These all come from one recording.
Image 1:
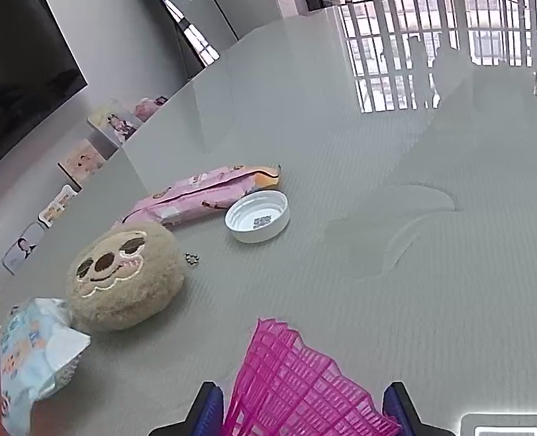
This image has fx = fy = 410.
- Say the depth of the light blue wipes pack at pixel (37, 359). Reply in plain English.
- Estimated at 17.2 centimetres.
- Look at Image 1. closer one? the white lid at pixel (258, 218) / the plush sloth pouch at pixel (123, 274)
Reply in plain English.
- Looks like the plush sloth pouch.
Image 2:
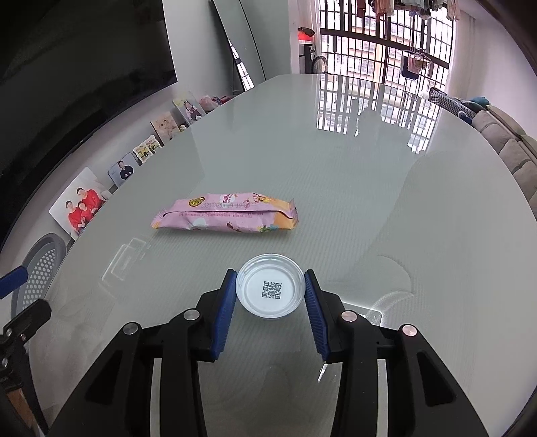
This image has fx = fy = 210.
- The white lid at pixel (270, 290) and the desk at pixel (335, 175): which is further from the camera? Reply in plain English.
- The desk is the more distant one.
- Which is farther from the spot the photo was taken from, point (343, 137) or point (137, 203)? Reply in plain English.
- Point (343, 137) is further.
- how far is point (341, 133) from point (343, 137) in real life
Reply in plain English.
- Estimated: 1.5 centimetres.
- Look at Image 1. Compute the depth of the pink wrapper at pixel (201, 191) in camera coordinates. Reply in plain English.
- I'd estimate 28.4 centimetres.
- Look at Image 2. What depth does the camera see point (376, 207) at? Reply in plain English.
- About 18.9 centimetres from the camera.
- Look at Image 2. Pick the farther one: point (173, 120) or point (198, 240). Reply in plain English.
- The farther one is point (173, 120).
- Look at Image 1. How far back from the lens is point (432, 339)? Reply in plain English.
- I'd say 15.9 centimetres.
